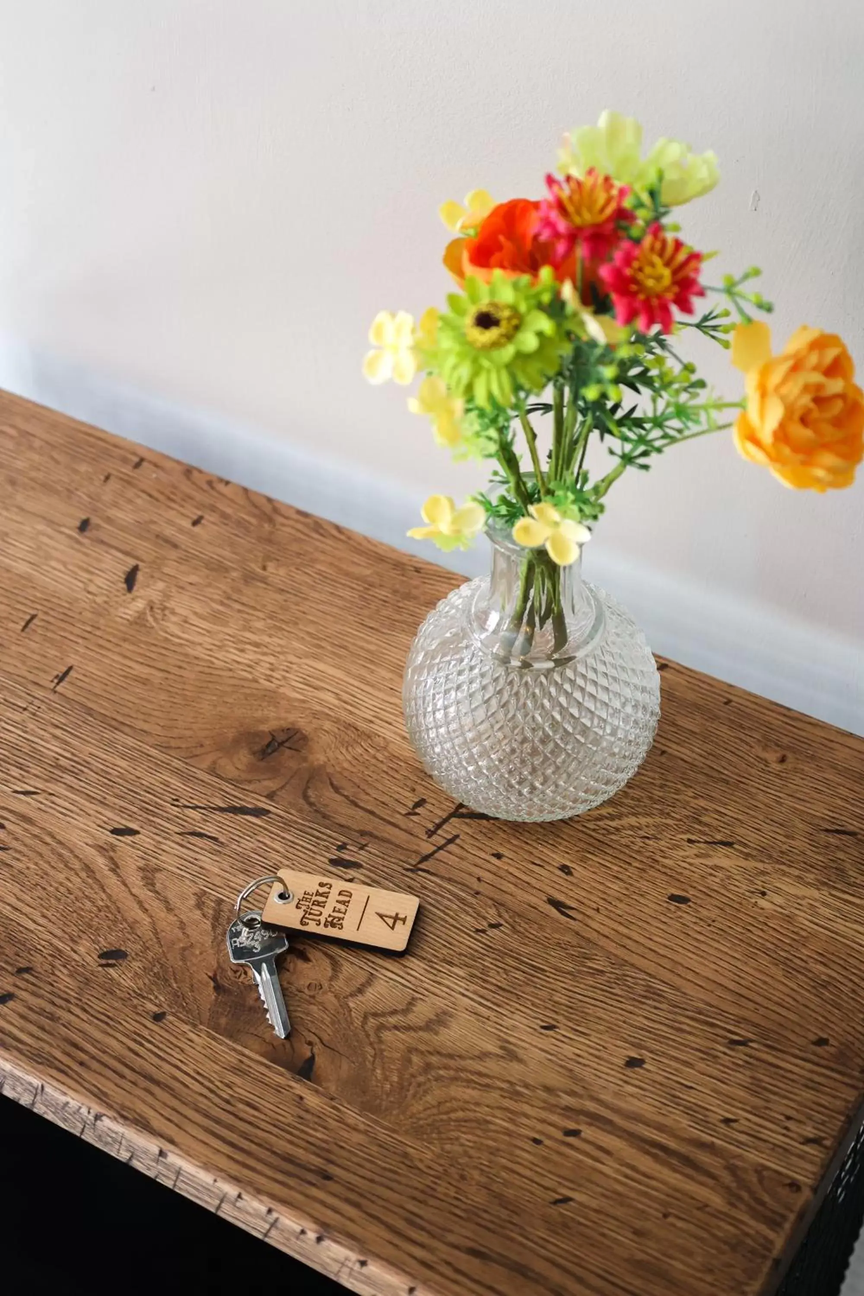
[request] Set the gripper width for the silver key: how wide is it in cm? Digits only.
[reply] 2.3
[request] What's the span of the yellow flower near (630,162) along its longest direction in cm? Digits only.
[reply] 5.6
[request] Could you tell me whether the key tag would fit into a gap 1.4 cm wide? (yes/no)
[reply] No
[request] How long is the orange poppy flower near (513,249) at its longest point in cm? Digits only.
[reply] 5.3
